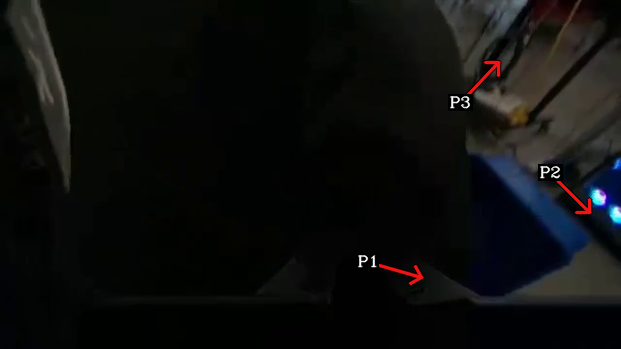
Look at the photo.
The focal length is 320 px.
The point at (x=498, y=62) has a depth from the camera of 7.3 ft.
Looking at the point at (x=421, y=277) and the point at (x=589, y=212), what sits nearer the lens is the point at (x=421, y=277).
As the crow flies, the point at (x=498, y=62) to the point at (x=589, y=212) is 3.7 ft.
